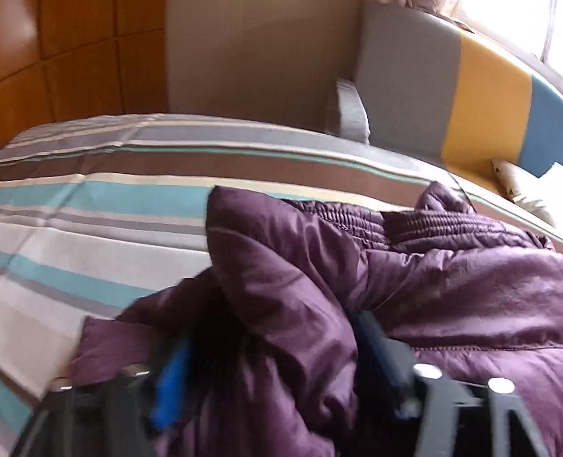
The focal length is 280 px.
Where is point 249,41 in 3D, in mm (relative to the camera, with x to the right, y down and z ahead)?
(-146, -893, 1086)

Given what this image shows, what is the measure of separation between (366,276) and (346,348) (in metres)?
0.040

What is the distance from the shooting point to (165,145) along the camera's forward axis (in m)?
0.274

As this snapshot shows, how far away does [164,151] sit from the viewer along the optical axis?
0.263 m

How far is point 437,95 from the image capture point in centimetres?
77.9

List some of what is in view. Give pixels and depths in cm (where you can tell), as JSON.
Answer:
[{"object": "jacket", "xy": [458, 290], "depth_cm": 11.0}, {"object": "orange padded headboard", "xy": [10, 61]}, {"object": "sheet", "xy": [10, 263]}]

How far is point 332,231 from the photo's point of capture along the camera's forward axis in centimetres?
11.4

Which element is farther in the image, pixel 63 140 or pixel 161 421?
pixel 63 140

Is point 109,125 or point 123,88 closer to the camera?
point 109,125

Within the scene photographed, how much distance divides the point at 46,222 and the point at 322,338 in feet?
0.800

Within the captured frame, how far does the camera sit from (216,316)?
106 millimetres

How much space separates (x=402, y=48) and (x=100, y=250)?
1.017 meters

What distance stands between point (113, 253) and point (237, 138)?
7.25 inches

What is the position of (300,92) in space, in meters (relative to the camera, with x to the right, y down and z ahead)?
(0.092, -0.648, 1.198)

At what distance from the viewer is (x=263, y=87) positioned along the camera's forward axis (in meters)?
1.222

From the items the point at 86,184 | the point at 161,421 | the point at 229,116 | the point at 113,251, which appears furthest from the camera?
the point at 229,116

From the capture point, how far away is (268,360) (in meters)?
0.081

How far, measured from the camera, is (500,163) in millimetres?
792
